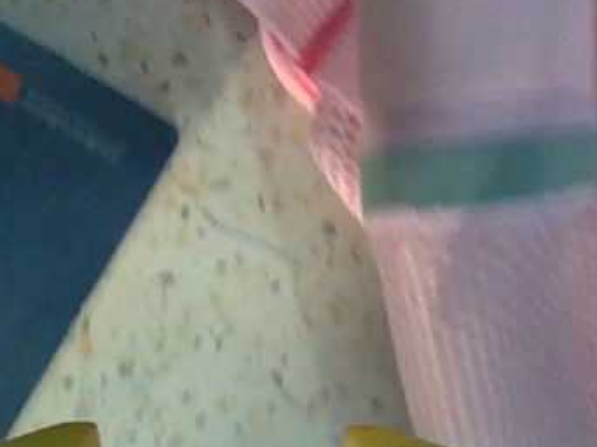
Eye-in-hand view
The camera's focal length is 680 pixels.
how about pixel (575, 95), is it farther than 0.044 metres from the camera
Reply YES or NO.
YES
Identify whichever of pixel (222, 350) and pixel (110, 103) lies farther from the camera.
Pixel (222, 350) sits farther back.
Please tell me the depth of pixel (126, 261) as seen from the camera.
Looks like 0.152 metres.
How far away does pixel (226, 89) sit from the point where this was shot?
0.152 metres, roughly.
